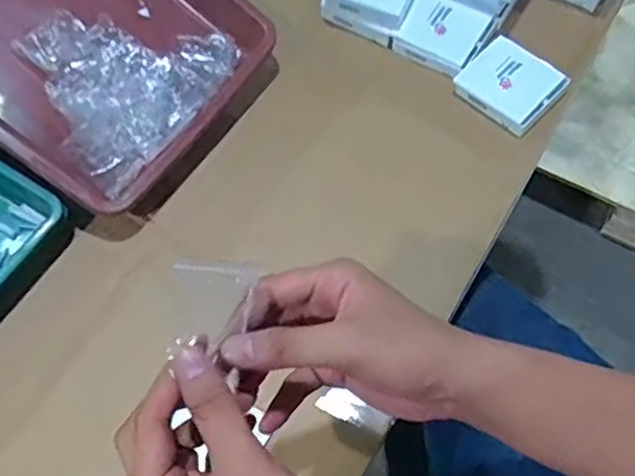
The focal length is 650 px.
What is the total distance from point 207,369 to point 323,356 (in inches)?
2.30

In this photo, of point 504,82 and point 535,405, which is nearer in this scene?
point 535,405

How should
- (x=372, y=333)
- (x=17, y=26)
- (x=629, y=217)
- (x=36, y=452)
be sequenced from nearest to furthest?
(x=372, y=333) → (x=36, y=452) → (x=17, y=26) → (x=629, y=217)

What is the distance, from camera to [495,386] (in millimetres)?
349

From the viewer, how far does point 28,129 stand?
619 millimetres

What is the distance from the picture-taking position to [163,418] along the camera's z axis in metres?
0.320

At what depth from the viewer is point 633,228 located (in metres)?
1.384

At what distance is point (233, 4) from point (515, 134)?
309 millimetres

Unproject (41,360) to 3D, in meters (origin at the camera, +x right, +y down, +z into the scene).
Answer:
(-0.242, 0.109, 0.589)

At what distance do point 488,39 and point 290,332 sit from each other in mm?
482

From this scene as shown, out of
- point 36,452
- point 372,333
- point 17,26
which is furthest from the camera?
point 17,26

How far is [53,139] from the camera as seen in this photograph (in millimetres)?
622

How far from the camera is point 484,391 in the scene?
351 millimetres

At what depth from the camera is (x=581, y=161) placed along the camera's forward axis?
1.385m

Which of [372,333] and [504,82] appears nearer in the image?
[372,333]

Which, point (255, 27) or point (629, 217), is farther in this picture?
point (629, 217)

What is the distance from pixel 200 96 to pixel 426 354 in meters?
0.422

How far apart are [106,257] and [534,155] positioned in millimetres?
429

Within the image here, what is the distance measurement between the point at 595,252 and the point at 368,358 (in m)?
1.317

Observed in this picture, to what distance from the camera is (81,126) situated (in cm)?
63.1

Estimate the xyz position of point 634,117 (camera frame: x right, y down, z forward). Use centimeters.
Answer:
(70.9, -26.9, 142.8)

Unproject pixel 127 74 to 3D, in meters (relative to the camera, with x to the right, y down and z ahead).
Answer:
(-0.181, -0.155, 0.657)

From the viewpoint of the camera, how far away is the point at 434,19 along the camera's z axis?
2.291ft
